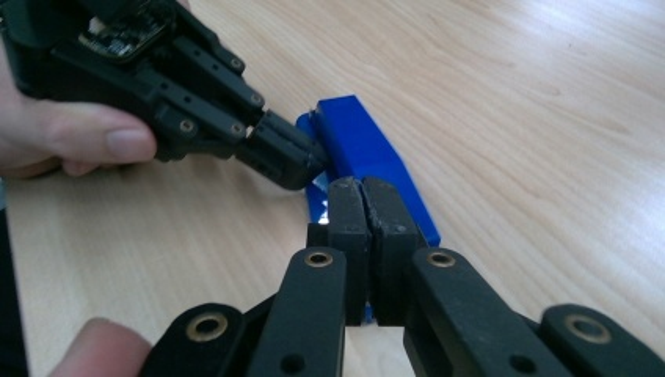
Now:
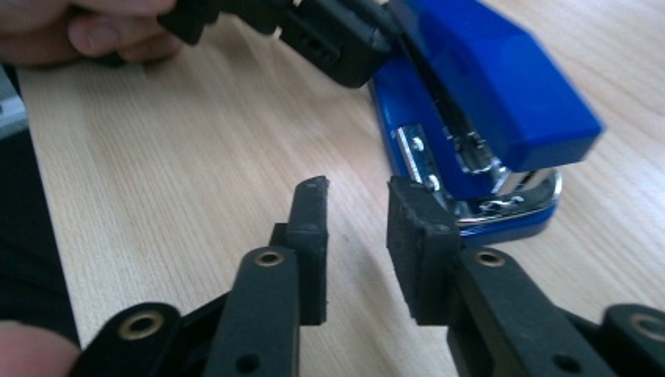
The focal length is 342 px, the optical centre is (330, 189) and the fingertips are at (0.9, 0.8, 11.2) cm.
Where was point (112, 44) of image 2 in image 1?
[96, 164]
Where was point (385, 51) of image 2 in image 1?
[317, 167]
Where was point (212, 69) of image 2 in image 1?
[176, 174]
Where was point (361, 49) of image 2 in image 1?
[298, 168]
